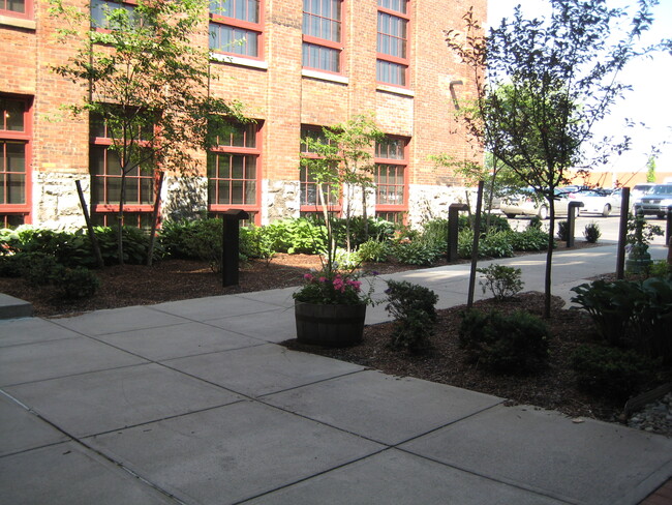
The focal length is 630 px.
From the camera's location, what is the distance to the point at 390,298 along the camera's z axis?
266 inches

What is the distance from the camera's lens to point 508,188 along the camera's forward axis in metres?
16.3

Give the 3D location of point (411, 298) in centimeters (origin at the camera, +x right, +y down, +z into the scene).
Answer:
(81, 49, 670)

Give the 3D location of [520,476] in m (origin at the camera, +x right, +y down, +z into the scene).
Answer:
(1.07, 1.30, 3.64)

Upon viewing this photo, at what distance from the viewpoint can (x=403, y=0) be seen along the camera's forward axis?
1808 cm

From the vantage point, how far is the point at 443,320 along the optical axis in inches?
307

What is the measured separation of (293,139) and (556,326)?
9.58 metres

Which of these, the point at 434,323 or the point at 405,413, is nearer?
the point at 405,413

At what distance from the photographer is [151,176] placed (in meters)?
13.1

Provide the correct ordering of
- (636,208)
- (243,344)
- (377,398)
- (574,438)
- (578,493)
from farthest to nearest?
(636,208) → (243,344) → (377,398) → (574,438) → (578,493)

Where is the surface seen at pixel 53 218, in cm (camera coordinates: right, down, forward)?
(-537, -64, 1192)

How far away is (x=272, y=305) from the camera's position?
898cm

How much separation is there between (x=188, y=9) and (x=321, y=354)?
23.4 ft

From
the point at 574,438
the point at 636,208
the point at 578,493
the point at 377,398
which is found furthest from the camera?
the point at 636,208

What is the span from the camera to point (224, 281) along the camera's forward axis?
1018cm

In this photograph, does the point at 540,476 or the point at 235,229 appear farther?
the point at 235,229

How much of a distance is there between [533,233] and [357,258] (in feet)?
21.8

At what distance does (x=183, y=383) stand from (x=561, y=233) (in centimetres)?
1612

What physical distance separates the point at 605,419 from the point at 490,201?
10.8 m

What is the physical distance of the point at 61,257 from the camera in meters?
10.6

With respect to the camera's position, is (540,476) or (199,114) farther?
(199,114)

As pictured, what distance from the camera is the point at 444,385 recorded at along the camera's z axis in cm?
542

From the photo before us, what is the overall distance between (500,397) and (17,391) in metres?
3.92
